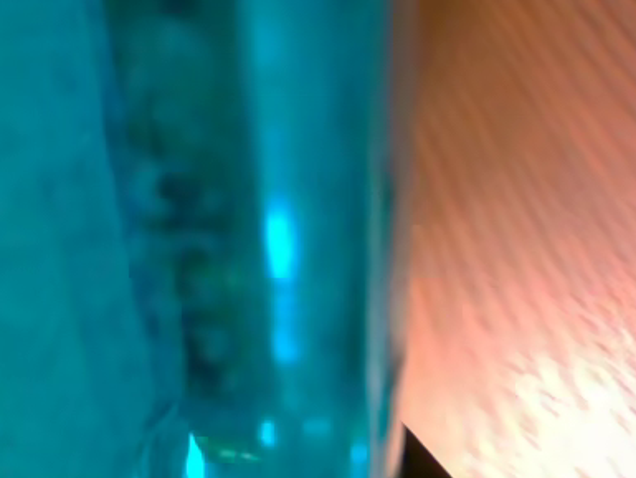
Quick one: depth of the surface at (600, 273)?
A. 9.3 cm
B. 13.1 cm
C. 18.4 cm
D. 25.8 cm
B.
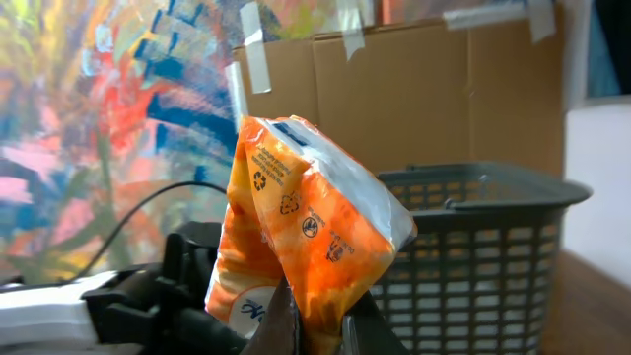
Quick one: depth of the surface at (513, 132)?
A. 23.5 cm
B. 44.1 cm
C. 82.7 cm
C.
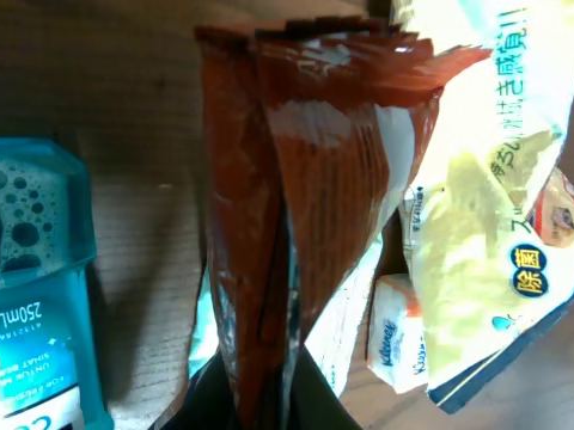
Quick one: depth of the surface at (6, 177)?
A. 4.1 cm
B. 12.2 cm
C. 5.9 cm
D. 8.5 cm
D.
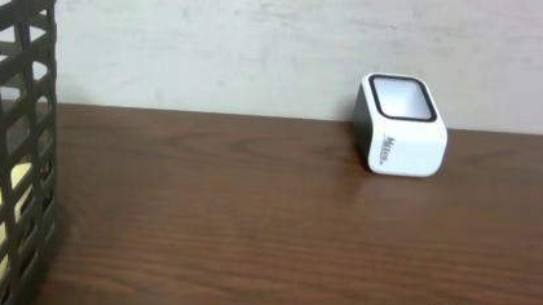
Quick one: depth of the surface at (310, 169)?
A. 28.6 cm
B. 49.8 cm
B.
